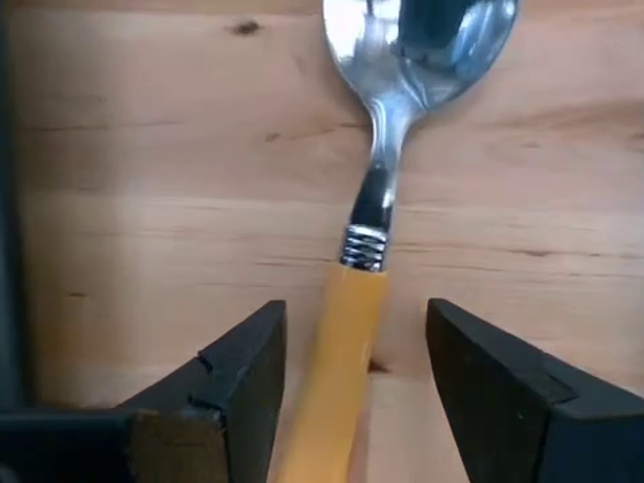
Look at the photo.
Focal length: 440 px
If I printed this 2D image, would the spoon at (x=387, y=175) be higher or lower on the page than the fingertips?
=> Higher
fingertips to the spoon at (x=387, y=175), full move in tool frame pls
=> Right: 5 mm; up: 34 mm; forward: 7 mm
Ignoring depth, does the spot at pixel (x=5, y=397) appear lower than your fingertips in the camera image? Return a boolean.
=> True
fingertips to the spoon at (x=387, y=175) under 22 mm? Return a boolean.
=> False
